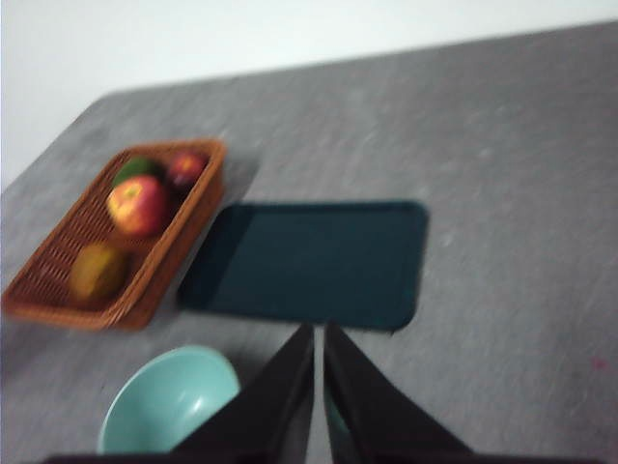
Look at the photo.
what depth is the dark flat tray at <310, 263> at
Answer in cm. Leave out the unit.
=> 47.1
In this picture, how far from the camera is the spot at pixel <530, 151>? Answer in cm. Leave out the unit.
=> 48.9
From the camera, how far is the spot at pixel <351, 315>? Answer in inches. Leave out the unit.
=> 16.2
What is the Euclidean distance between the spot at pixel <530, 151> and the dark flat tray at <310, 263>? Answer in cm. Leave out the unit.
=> 27.6
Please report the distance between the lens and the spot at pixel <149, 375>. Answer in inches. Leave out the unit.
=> 15.3
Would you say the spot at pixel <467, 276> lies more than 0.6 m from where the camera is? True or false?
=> false
